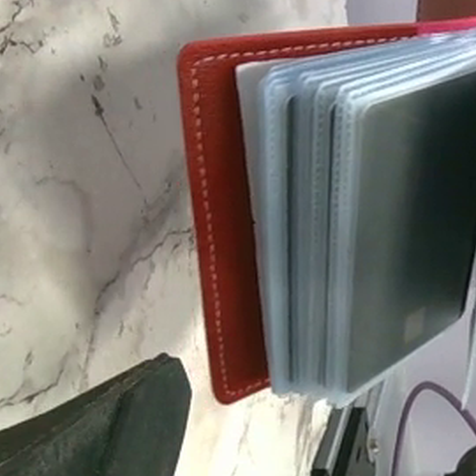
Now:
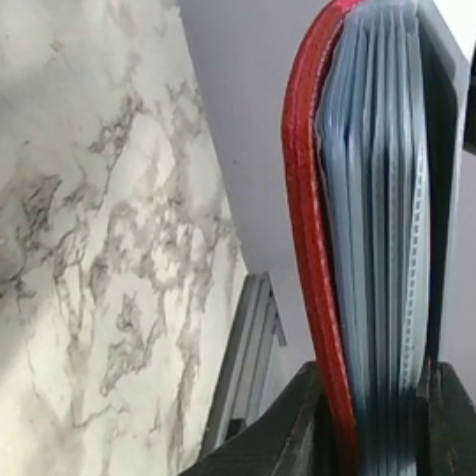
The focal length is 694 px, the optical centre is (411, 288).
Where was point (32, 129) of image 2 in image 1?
hidden
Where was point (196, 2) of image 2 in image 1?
out of view
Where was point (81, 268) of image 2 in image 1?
hidden
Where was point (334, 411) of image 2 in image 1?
on the gripper
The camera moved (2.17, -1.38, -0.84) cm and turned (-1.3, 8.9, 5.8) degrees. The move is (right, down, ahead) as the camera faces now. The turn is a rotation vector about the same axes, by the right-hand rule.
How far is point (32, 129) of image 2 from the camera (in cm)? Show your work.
In image 1: hidden, so can't triangulate
Depth ≈ 29.2 cm
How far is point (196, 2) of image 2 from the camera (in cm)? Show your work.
In image 1: out of view, so can't triangulate
Depth ≈ 56.5 cm
